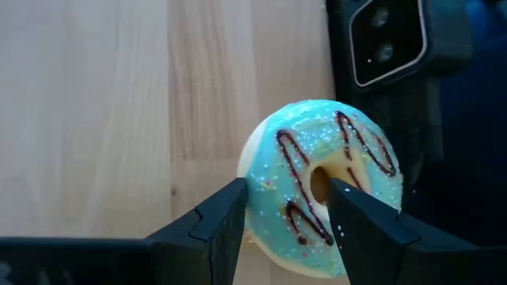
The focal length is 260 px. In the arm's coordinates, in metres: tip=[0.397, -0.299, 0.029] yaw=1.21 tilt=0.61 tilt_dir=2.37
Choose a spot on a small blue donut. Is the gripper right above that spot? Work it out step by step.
Small blue donut: pixel (319, 135)
Where the gripper would land: (279, 190)
Error right in the image ≈ 0.011 m
Error up in the image ≈ 0.020 m
Image right, in the arm's axes = (cos(yaw), sin(yaw)) = (cos(1.21), sin(1.21)) = (0.353, 0.936)
Image up, in the arm's axes = (-sin(yaw), cos(yaw)) = (-0.936, 0.353)
Move = error right × image right + error up × image up = 0.011 × (0.353, 0.936) + 0.020 × (-0.936, 0.353) = (-0.015, 0.017) m
New position = tip + move = (0.397, -0.299) + (-0.015, 0.017) = (0.382, -0.282) m
Length of the move = √((-0.015)² + 0.017²) = 0.023 m
Lined up (within 0.02 m)? 0.023 ≥ 0.02, so no
